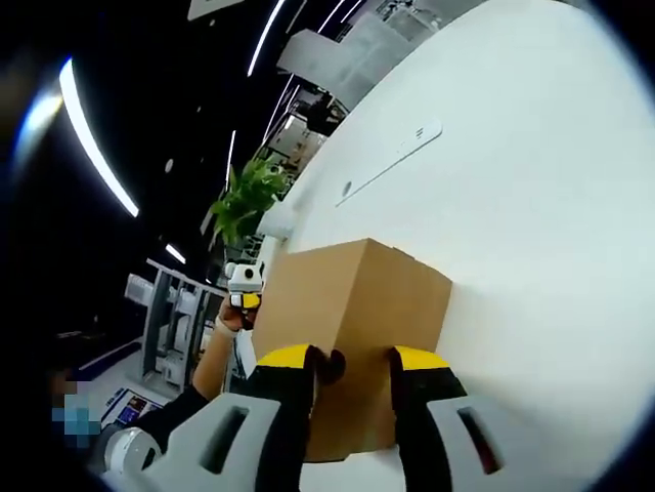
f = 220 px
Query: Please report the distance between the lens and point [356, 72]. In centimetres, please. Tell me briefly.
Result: I'd estimate 246.1 cm.
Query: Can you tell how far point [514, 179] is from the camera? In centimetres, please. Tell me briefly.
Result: 12.9 cm or so.
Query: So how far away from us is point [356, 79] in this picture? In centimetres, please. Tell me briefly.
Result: The depth is 253.8 cm.
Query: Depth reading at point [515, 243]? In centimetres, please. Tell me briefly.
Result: Estimated at 11.9 cm.
